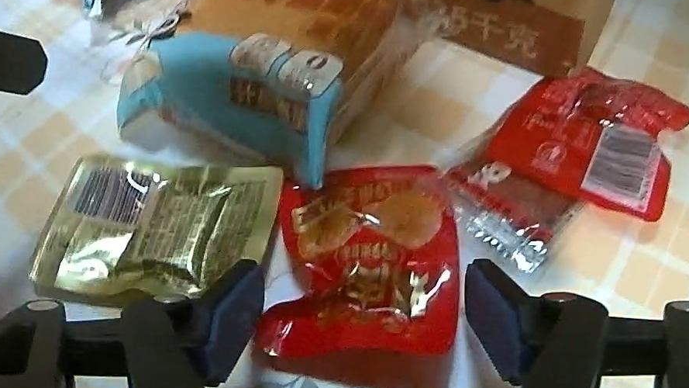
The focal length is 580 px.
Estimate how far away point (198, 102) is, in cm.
20.0
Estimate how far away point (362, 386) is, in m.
0.154
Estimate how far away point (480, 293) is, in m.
0.116
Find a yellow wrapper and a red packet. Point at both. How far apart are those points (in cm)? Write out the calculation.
Yellow wrapper: at (163, 231), depth ≈ 18.5 cm
Red packet: at (369, 241), depth ≈ 17.1 cm
Gap across the image ≈ 6.9 cm
Depth gap = 18.5 - 17.1 = 1.4 cm
Total distance = √(gap across the image² + depth gap²) = √(6.9² + 1.4²) = 7.0 cm
